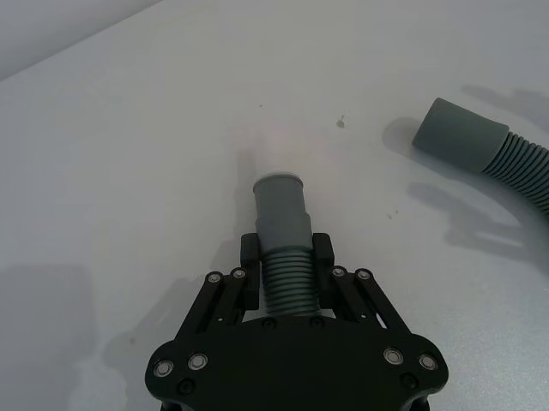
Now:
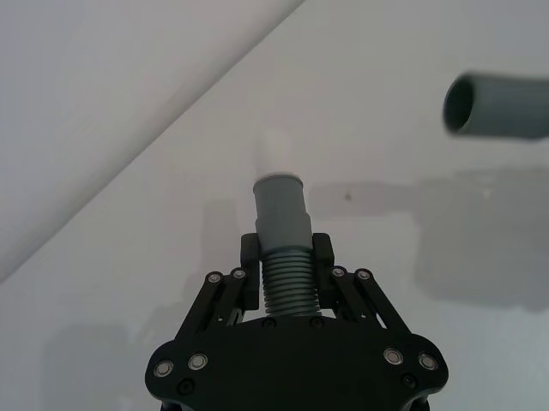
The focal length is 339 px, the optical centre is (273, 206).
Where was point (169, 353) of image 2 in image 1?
on the gripper
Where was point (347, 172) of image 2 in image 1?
[348, 101]
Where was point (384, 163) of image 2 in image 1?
[392, 102]
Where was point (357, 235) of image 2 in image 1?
[345, 168]
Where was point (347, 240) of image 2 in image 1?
[332, 171]
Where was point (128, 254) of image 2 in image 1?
[61, 131]
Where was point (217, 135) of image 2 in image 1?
[206, 29]
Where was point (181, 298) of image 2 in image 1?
[114, 193]
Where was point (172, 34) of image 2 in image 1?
out of view
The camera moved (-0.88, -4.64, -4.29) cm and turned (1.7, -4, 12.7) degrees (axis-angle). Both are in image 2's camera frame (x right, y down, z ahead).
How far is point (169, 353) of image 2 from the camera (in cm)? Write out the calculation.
Match in image 1: it moves with the camera, so can't triangulate
Depth by eye ≈ 9.9 cm
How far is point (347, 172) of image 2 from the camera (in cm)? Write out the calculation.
Match in image 1: (348, 101)
Lens distortion: small
With the camera's turn undone = (348, 101) rotated by (-1.7, 4, -12.7) degrees = (348, 94)
Shift in y = 94 - 172 = -78 px
Pixels from centre = 94 - 206 = -112 px
Depth = (focal length × move down - pixels from centre × move ahead) / shift = (339 × (-4.64) - (-112) × (-4.29)) / (-78) = (-1572.96 - 480.48) / (-78) = -2053.44 / (-78) = 26.3 cm
